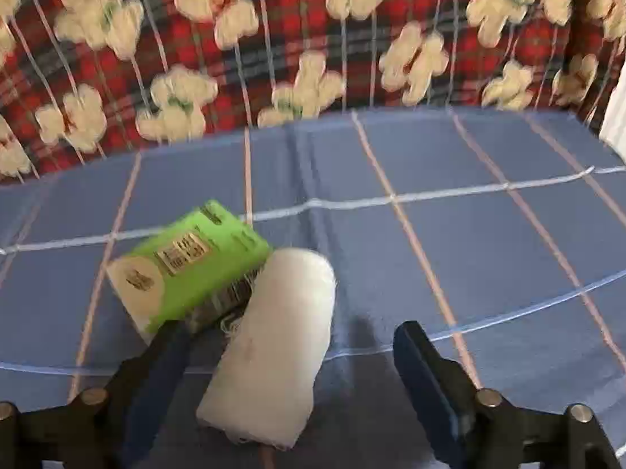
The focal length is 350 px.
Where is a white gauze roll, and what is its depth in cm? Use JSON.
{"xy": [258, 394], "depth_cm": 11.0}
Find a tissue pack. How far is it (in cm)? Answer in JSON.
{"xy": [192, 272], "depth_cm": 14.5}
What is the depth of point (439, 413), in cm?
6.6
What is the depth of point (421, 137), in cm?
25.5
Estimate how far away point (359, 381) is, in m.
0.132
